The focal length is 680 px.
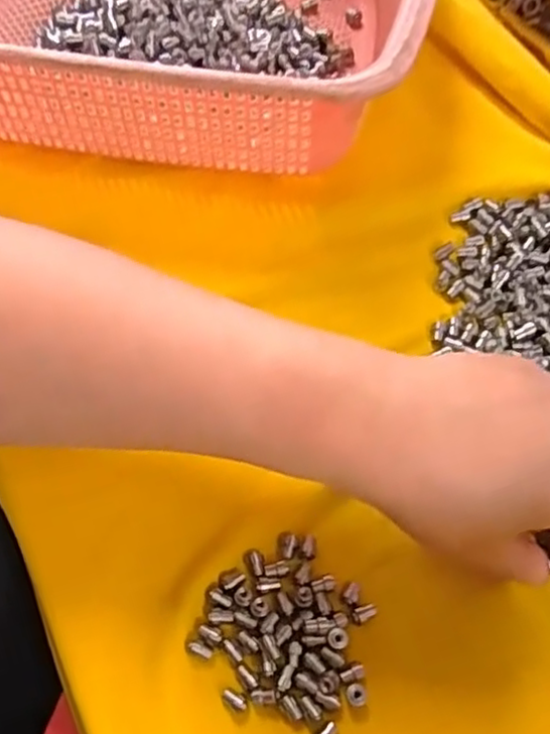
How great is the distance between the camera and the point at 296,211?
0.381 meters

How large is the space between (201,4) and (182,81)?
0.131 m

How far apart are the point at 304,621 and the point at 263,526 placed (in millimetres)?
45

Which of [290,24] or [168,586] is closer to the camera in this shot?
[168,586]

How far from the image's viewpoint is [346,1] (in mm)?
458

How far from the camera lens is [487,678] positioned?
25.4cm

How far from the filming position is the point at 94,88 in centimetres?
33.6

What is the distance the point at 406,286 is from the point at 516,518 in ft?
0.532

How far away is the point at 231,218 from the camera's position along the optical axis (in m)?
0.388

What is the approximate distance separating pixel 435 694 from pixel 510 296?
0.194 meters

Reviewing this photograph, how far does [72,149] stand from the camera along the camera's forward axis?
376 millimetres

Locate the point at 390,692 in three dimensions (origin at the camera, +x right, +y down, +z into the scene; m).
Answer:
(0.046, 0.128, 0.250)

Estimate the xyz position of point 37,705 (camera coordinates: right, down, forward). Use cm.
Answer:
(-17.5, 24.9, 45.8)

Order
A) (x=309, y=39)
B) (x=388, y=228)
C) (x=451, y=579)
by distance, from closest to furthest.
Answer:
(x=451, y=579)
(x=388, y=228)
(x=309, y=39)

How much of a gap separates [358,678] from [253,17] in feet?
1.180

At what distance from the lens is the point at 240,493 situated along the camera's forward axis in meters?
0.292

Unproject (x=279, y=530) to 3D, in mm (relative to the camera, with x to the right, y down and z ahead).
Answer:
(2, 72, 284)

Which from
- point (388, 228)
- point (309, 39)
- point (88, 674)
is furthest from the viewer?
point (309, 39)

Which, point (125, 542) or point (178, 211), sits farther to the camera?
point (178, 211)

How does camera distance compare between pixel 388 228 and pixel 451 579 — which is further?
pixel 388 228

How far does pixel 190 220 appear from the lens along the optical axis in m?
0.392

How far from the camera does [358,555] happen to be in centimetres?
27.9

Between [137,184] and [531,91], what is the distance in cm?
22.0
